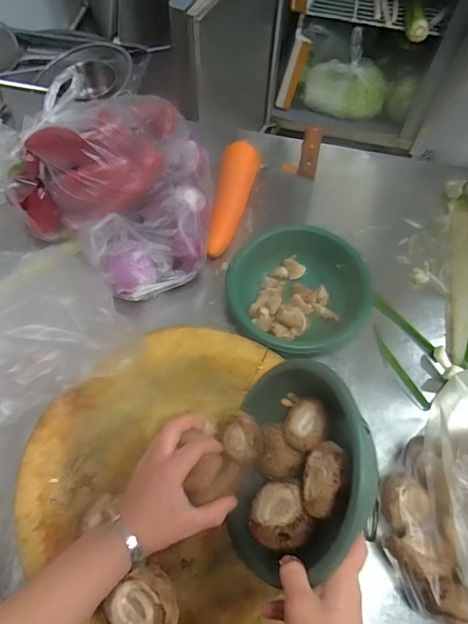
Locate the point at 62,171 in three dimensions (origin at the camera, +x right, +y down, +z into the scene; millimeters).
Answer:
(-234, -191, 592)

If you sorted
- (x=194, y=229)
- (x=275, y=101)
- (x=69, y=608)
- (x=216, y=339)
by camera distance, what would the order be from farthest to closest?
(x=275, y=101) > (x=194, y=229) > (x=216, y=339) > (x=69, y=608)

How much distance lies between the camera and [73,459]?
507 mm

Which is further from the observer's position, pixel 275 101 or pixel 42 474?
pixel 275 101

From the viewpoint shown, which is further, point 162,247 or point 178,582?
point 162,247

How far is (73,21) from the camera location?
1.73 meters

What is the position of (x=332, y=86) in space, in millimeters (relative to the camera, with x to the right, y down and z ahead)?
(372, -854, 1646)

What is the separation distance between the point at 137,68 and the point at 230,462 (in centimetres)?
102.2

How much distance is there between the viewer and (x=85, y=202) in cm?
61.0

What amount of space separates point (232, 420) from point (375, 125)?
1.65 meters

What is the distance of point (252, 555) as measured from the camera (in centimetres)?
45.6

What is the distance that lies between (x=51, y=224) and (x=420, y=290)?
0.60 m

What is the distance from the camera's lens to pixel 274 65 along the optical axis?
1.57 m

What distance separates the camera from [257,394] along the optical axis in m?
0.50

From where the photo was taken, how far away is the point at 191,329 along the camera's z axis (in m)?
0.58

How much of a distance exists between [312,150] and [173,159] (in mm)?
260

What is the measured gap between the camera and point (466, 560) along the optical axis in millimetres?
433

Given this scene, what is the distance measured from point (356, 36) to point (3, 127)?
53.38 inches

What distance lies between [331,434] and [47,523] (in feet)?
1.05

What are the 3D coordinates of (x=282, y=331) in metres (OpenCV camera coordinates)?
(0.070, 0.028, 0.629)

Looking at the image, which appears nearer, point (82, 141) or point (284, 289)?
point (82, 141)

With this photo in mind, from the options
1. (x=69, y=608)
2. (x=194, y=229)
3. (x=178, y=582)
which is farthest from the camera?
(x=194, y=229)

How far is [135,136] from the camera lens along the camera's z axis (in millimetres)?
603
